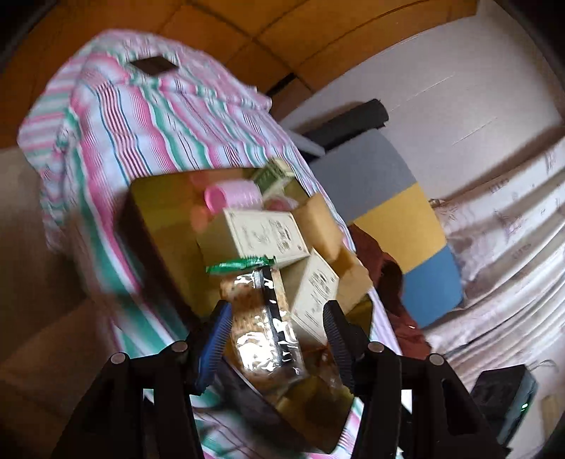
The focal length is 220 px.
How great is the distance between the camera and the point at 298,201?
0.32 m

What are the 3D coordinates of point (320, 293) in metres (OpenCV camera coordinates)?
(0.042, 0.046, 0.207)

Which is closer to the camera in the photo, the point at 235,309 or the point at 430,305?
the point at 235,309

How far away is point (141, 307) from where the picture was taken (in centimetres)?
13.7

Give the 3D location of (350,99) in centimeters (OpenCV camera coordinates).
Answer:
(48.2, -97.7, 113.8)

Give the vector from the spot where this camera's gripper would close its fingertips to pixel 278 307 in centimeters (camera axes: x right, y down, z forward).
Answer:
(0.1, 0.9, 2.0)

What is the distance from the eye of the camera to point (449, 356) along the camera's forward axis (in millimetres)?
1074

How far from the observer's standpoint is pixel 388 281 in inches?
29.86

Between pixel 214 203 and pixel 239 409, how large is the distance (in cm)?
19.9

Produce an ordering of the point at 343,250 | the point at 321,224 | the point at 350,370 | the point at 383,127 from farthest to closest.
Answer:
the point at 383,127
the point at 343,250
the point at 321,224
the point at 350,370

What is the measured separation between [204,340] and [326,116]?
1.53m

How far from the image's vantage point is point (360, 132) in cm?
104.5

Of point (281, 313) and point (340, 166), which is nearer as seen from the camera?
point (281, 313)

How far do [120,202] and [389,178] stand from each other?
44.13 inches

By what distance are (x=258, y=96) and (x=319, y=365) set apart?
716mm

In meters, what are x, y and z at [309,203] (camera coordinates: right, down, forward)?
(0.036, -0.049, 0.237)

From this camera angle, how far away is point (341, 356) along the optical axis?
0.08 meters

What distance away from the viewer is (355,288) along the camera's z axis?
0.894 feet

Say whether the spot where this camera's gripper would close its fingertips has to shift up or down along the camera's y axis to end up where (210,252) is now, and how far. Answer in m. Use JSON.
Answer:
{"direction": "up", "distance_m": 0.030}

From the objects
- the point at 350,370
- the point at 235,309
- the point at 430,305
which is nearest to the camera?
the point at 350,370

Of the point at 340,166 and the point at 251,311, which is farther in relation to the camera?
the point at 340,166

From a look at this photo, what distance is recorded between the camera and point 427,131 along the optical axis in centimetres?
96.4

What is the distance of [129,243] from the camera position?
144mm

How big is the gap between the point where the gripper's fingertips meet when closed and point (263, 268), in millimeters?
31

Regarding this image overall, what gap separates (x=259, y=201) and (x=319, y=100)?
1.41 meters

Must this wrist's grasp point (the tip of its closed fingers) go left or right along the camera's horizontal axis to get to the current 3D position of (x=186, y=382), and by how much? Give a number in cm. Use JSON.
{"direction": "left", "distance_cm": 3.2}

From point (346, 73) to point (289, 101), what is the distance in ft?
1.56
